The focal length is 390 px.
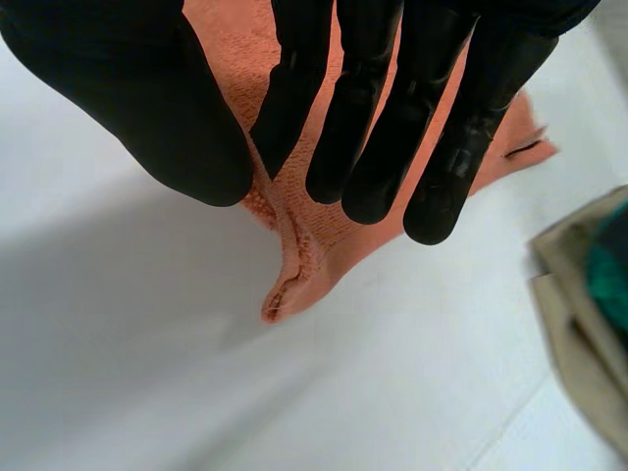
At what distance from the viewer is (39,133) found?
0.558ft

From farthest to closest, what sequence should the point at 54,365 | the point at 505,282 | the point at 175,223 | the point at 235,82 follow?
the point at 505,282 → the point at 235,82 → the point at 175,223 → the point at 54,365

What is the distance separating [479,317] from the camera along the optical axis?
28.2 cm

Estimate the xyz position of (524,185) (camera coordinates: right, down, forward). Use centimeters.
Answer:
(19.9, -4.3, 35.8)

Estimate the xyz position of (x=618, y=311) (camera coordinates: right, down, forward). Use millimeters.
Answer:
(226, 58, 281)

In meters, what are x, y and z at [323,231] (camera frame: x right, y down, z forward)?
(0.007, -0.001, 0.225)

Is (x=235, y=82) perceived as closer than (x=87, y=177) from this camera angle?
No

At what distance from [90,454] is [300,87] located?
0.537ft

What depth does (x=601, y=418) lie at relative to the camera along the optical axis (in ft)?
1.00

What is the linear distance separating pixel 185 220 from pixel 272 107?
8.5cm

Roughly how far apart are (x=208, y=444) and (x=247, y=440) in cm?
1.8

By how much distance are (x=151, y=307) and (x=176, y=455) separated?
0.07m

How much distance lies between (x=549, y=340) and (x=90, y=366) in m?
0.33

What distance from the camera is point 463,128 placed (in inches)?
4.41

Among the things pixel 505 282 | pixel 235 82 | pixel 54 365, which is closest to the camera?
pixel 54 365

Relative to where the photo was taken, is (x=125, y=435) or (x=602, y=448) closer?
(x=125, y=435)

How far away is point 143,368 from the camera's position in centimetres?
16.8

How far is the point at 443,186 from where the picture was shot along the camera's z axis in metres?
0.11

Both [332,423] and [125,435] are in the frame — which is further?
[332,423]

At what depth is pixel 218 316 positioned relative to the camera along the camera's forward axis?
18.9cm

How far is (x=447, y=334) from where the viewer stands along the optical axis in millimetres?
263

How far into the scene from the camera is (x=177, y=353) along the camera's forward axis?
17.6cm

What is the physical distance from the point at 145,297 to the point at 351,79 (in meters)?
0.13
